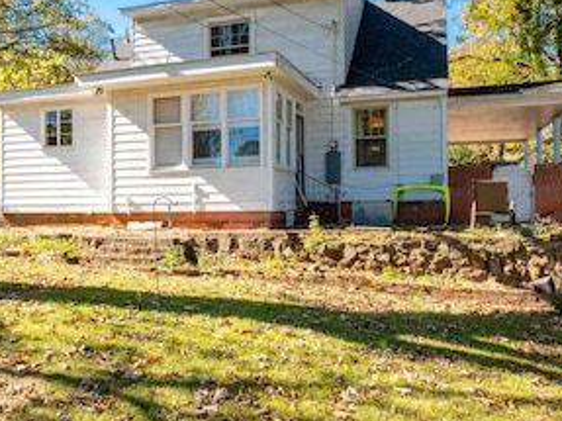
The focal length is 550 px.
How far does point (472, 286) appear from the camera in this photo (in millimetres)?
8725

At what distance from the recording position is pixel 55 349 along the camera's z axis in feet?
14.5

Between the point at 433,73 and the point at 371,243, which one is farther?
the point at 433,73

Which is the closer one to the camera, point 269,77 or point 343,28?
point 269,77

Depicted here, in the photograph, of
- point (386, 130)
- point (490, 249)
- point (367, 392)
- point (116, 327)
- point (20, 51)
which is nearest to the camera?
point (367, 392)

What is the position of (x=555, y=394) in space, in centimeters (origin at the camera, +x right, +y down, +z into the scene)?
(204, 137, 436)

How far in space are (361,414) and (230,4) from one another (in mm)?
11736

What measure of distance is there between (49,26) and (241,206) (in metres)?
21.5

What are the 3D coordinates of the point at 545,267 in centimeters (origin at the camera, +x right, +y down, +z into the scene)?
(410, 86, 896)

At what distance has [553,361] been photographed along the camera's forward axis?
5243 millimetres

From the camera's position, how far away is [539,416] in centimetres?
392

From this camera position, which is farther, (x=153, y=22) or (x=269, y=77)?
(x=153, y=22)

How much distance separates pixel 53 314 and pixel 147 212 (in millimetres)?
6498

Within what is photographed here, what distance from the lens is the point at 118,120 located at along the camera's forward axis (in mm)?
11861

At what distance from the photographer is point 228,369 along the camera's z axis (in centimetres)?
432

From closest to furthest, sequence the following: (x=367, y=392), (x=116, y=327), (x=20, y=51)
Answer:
(x=367, y=392), (x=116, y=327), (x=20, y=51)

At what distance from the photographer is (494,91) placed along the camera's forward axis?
496 inches

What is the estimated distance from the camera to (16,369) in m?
3.98

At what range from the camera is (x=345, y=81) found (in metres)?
13.2

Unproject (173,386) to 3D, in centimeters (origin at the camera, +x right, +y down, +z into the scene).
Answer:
(-77, 124, 391)

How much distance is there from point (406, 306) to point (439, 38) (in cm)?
894

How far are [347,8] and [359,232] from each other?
6.56 meters

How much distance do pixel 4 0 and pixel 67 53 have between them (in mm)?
3804
